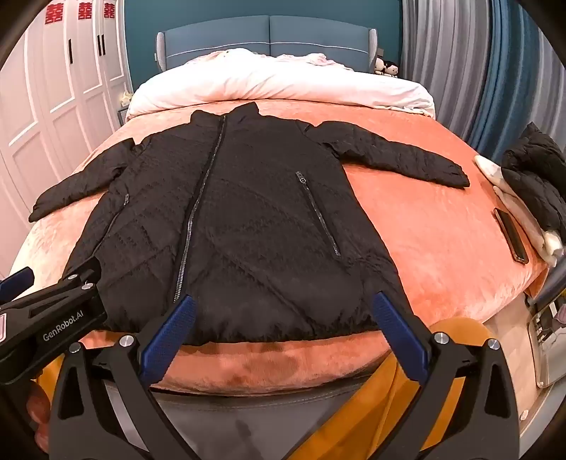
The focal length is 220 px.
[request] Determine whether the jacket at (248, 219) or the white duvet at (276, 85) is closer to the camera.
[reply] the jacket
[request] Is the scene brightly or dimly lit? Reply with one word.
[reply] Brightly
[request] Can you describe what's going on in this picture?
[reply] A black quilted jacket is spread out on a bed with a peach-coloured cover, with its sleeves stretched to either side. Black gripper arms with blue pads reach in from the bottom of the view. Behind the bed are a blue-grey headboard and a teal wall, with pale cupboard doors on the left and grey and blue curtains on the right.
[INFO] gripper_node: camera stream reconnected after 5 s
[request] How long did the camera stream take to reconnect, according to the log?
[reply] 5 s
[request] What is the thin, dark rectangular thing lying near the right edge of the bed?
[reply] A smartphone
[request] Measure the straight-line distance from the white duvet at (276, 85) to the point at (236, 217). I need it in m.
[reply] 0.78 m
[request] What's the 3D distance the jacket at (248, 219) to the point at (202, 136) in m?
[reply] 0.34 m
